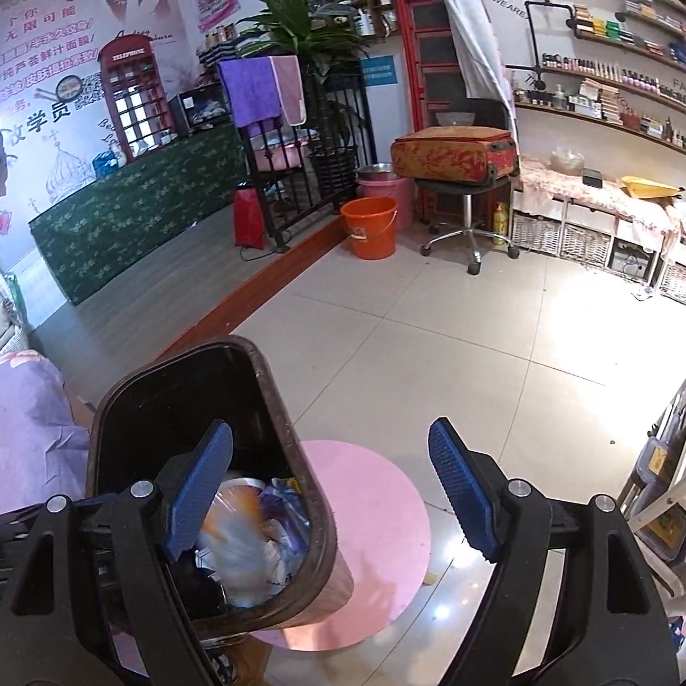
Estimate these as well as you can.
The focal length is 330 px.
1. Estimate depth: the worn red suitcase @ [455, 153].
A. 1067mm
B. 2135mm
A
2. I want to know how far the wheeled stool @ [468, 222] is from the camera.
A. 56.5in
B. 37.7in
A
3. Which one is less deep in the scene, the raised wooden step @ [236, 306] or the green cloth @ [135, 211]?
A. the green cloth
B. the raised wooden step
B
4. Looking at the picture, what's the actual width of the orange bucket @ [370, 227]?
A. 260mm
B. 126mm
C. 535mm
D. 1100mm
A
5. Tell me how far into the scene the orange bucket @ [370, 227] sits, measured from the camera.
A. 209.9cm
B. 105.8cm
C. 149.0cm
C
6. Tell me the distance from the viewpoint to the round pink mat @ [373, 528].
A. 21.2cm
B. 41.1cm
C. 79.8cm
B
